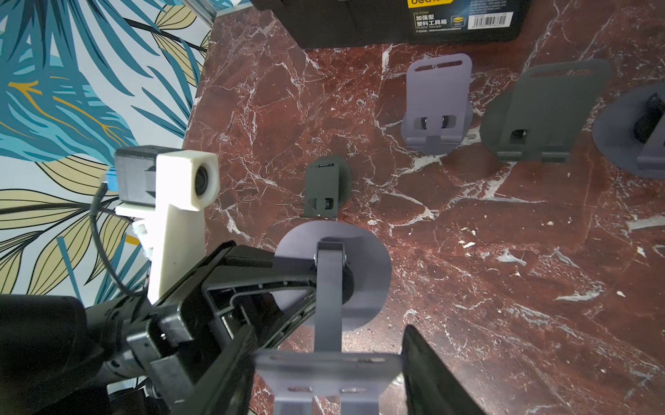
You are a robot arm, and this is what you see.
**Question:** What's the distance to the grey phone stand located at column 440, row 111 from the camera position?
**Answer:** Close to 25.1 centimetres.

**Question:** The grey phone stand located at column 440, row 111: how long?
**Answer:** Maybe 11.5 centimetres.

